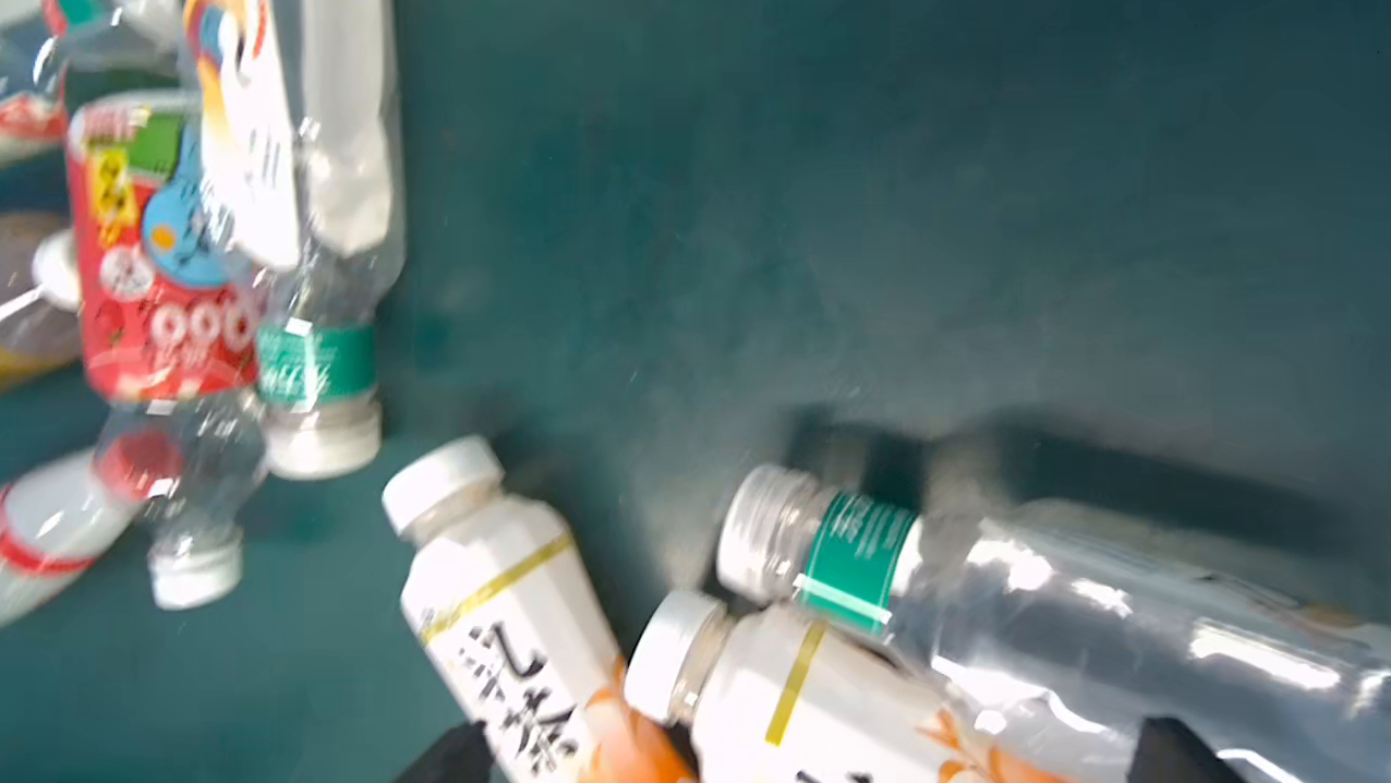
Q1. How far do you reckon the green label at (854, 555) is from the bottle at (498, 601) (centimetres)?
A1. Approx. 13.3 centimetres

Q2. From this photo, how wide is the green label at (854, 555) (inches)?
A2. Approx. 1.0 inches

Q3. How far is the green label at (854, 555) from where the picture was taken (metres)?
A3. Approx. 0.227 metres

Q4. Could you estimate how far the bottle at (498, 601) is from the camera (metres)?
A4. Approx. 0.263 metres

